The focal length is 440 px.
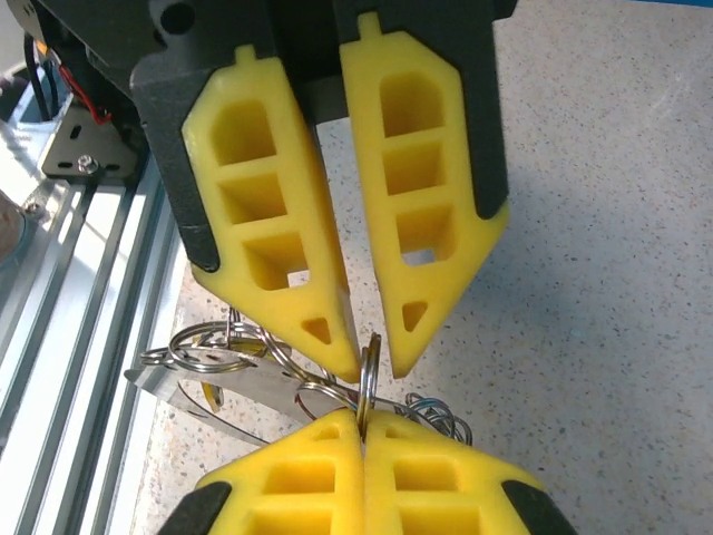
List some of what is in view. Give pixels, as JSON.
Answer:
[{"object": "keyring", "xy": [368, 373]}, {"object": "silver blade", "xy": [235, 385]}]

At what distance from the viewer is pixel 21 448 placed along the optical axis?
0.796 feet

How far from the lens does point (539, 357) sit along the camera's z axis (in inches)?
11.80

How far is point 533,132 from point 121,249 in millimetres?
369

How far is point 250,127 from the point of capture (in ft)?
0.266

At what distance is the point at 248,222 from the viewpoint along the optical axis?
85 mm

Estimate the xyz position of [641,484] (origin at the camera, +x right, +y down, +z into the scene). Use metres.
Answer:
(0.174, 0.130, 0.265)

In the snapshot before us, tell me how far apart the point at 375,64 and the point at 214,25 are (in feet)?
0.096

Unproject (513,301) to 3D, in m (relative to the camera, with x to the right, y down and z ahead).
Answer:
(0.114, 0.022, 0.320)

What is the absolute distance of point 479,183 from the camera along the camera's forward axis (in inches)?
3.05

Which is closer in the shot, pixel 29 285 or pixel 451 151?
pixel 451 151

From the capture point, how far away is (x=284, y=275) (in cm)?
9.3

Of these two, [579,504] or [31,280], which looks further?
[31,280]

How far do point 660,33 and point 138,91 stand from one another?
0.650 m

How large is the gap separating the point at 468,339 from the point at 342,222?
0.421ft

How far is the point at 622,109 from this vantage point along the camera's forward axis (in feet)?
1.446

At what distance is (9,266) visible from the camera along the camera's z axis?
29.3 centimetres

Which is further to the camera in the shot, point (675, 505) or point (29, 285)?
point (29, 285)
